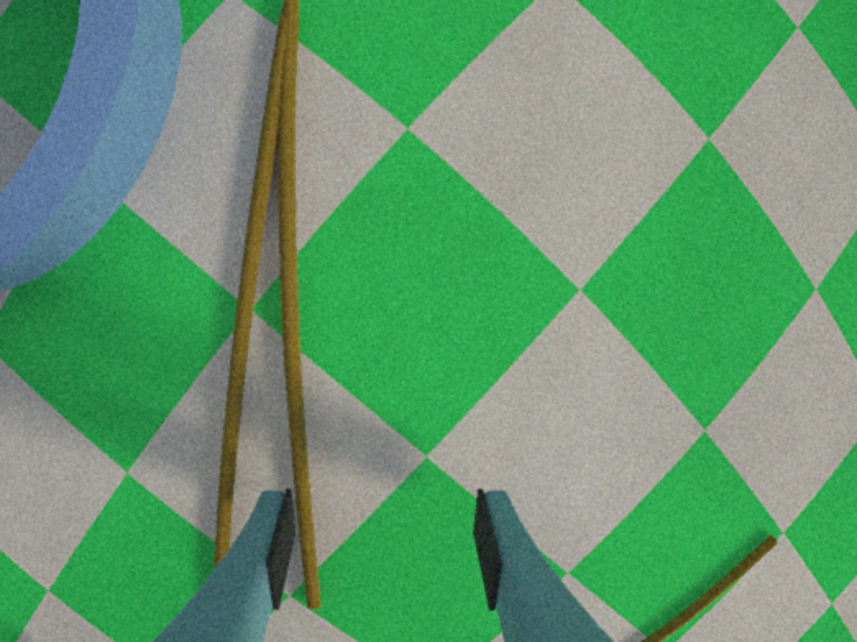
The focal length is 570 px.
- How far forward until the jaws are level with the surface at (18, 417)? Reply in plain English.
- About 0.4 inches along the axis.
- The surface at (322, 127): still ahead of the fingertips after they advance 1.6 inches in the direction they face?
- no
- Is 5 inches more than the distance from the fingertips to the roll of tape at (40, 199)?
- yes
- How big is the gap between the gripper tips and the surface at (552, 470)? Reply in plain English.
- About 1.5 inches.
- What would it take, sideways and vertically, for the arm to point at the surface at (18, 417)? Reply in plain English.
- Roughly 3.4 inches to the left and 0.6 inches up.
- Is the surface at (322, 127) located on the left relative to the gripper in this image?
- yes
